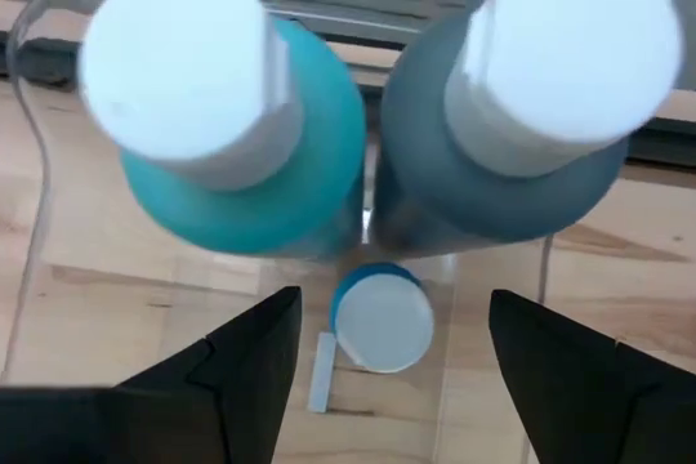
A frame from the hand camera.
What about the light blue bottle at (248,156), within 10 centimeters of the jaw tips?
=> Yes
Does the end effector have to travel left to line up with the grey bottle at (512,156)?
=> No
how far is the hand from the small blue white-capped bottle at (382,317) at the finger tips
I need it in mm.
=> 7 millimeters
